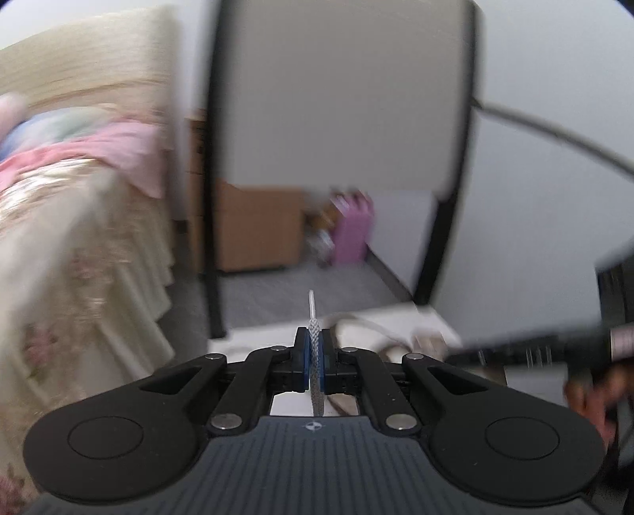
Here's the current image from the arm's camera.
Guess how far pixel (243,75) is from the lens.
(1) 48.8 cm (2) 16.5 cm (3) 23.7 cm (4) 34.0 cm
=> (3) 23.7 cm
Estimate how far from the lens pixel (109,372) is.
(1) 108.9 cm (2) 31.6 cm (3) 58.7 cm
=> (2) 31.6 cm
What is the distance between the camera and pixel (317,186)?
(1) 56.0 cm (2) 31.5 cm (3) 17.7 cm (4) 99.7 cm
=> (2) 31.5 cm
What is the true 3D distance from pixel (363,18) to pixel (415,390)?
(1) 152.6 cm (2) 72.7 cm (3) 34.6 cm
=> (3) 34.6 cm
